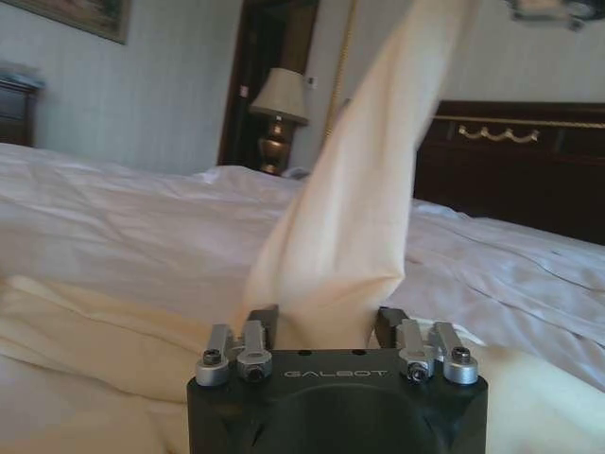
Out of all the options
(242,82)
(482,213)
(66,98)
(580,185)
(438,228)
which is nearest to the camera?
(438,228)

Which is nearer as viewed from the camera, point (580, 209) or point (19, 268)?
point (19, 268)

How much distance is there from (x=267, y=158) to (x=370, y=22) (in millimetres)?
1091

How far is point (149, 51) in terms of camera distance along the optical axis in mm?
3147

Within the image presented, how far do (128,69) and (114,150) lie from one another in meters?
0.686

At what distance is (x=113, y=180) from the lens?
100.4 cm

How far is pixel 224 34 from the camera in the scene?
3496mm

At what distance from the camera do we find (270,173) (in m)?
2.670

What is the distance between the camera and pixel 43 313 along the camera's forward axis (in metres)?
0.290

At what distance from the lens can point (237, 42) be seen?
3.543 metres

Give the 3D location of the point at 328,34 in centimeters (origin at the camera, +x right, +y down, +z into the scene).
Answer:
(16.4, -138.2, 259.5)

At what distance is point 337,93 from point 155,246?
2.208m

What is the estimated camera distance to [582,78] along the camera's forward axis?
4.808ft

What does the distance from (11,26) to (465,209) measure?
10.532ft

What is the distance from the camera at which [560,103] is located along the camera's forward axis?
59.03 inches

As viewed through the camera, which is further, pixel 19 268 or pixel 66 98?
pixel 66 98

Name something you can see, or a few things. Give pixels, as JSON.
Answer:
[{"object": "fabric", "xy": [350, 237]}]

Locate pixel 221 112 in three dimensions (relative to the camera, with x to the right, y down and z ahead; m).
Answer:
(-0.829, -1.189, 3.690)
